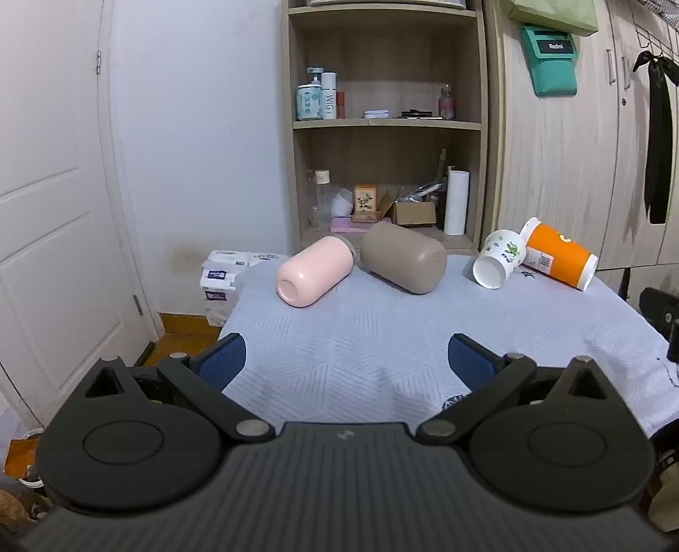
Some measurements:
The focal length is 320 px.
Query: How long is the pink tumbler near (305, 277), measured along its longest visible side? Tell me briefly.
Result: It measures roughly 0.119 m.
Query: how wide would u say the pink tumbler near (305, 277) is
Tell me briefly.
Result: Maybe 0.060 m.
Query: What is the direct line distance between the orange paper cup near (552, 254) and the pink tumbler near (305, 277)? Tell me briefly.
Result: approx 0.374 m
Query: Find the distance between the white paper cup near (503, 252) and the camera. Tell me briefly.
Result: Looks like 0.407 m.
